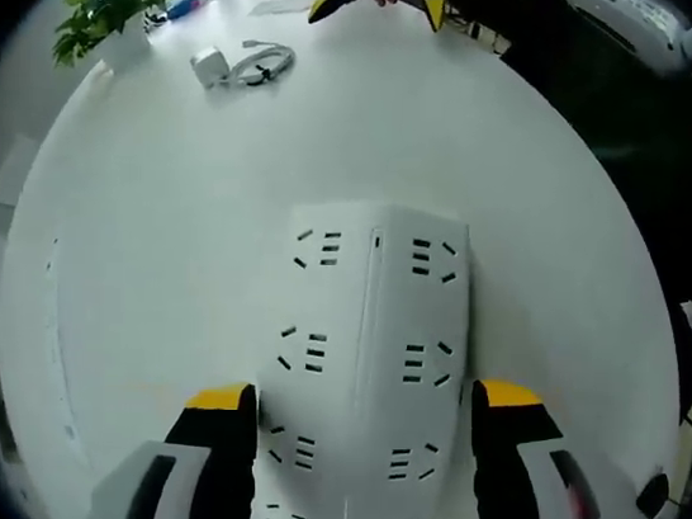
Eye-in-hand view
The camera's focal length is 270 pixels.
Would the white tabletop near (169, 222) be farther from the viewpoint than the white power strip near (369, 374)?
yes
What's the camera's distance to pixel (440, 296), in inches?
approximately 4.3 in
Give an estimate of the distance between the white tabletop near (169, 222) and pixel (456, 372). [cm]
approximately 20.4 cm
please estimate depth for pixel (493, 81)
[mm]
approximately 193 mm
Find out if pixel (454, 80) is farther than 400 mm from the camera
no
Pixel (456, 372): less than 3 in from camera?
no
